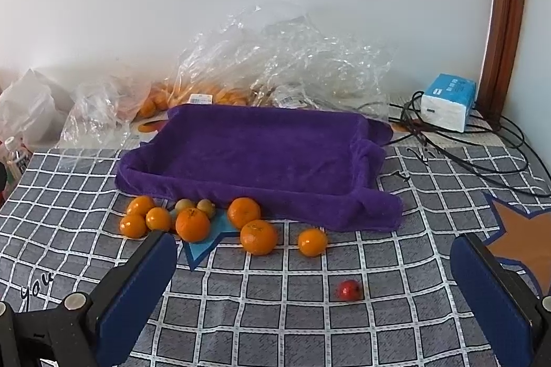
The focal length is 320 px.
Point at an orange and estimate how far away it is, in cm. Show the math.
Position in the image: (258, 237)
Opposite edges: (240, 237), (277, 237)
Apparent size = 277 − 240 = 37 px
Actual size ≈ 4.1 cm
Depth = focal length × actual size / apparent size = 320 × 4.1 / 37 = 35.5 cm
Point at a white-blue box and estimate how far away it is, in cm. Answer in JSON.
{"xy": [448, 99], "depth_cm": 54.7}
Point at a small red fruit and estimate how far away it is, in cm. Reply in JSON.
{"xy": [349, 291], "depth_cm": 29.3}
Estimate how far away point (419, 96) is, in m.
0.68
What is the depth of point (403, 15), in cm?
62.3
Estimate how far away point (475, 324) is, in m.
0.25
